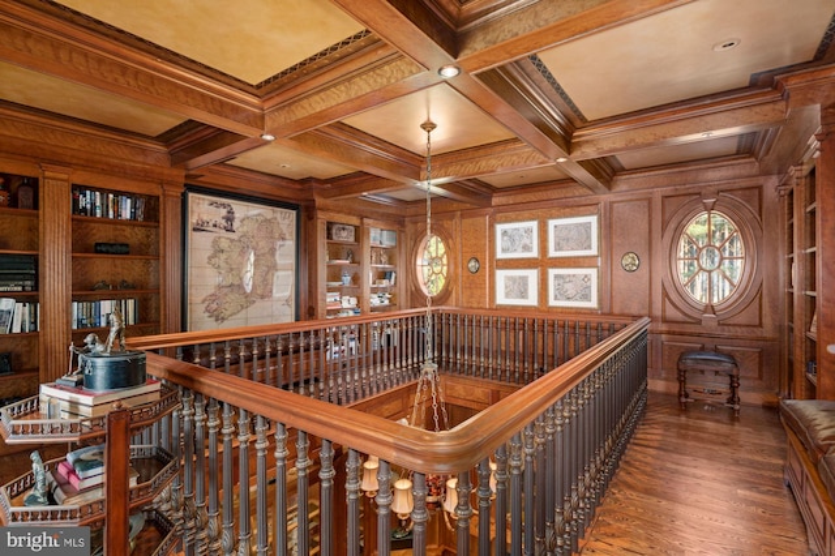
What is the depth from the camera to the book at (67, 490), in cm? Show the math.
Edges: (46, 477), (104, 493)
Real size parallel to the image plane ≈ 21.4 cm
Size in the image = √((104 − 46)² + (493 − 477)²) = 60 px
Focal length ≈ 410 px
Distance = focal length × real size ÷ size in the image = 410 × 21.4 ÷ 60 = 146.2 cm
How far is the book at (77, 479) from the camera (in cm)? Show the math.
Edges: (56, 474), (104, 479)
Real size parallel to the image plane ≈ 17.7 cm
Size in the image = √((104 − 56)² + (479 − 474)²) = 48 px
Distance = focal length × real size ÷ size in the image = 410 × 17.7 ÷ 48 = 151.2 cm
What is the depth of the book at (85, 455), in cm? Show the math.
Edges: (65, 459), (103, 450)
Real size parallel to the image plane ≈ 14.9 cm
Size in the image = √((103 − 65)² + (459 − 450)²) = 39 px
Distance = focal length × real size ÷ size in the image = 410 × 14.9 ÷ 39 = 156.6 cm
